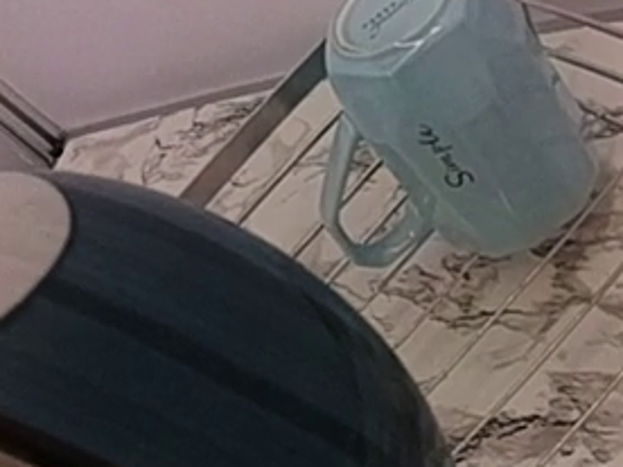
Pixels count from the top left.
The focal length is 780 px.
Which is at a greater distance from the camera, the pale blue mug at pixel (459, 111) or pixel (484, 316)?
Pixel (484, 316).
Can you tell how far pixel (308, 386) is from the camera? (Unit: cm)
7.1 centimetres.
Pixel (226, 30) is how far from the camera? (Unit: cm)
55.0 centimetres.
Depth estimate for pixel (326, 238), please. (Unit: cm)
43.4 centimetres.
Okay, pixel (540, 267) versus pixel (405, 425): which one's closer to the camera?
Pixel (405, 425).
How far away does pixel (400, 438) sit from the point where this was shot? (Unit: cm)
7.6 centimetres.
